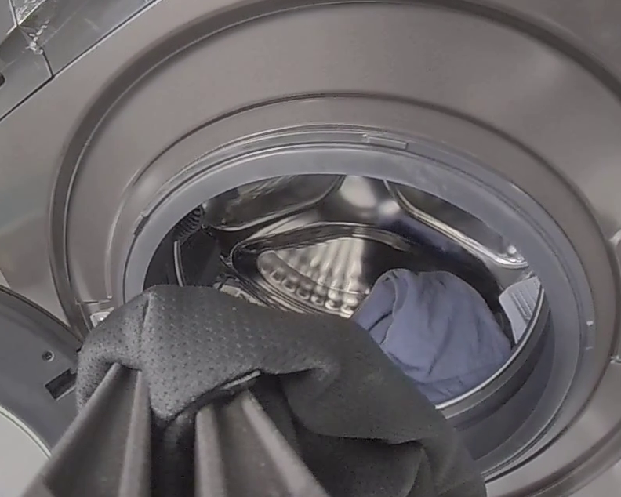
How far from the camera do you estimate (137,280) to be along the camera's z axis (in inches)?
11.15

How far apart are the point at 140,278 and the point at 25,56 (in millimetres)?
177

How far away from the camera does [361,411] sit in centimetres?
9.1

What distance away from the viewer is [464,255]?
1.801ft

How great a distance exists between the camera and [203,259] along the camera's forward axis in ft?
1.874

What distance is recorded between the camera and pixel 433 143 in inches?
7.69

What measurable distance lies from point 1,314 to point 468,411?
38.8 cm

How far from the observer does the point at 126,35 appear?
0.590 ft

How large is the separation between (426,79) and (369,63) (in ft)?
0.088

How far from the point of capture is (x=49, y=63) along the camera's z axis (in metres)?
0.195

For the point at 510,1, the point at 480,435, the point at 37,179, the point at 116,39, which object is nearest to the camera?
the point at 510,1

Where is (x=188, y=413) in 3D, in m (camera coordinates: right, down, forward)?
(-0.020, 0.030, 0.071)

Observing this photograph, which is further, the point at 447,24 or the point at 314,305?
the point at 314,305

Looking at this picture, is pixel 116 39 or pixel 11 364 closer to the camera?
pixel 116 39

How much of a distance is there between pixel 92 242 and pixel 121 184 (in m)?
0.068

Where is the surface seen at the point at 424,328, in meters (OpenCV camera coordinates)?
(0.121, 0.086, 0.456)

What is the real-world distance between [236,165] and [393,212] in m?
0.345

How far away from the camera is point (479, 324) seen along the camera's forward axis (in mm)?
485

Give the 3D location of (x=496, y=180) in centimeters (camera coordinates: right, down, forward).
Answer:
(8.9, -2.8, 19.7)

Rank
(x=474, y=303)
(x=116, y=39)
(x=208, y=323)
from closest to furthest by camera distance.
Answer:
(x=208, y=323) < (x=116, y=39) < (x=474, y=303)

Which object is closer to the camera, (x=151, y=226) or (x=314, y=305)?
(x=151, y=226)

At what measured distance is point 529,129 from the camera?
0.186 meters

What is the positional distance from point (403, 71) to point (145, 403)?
171 mm
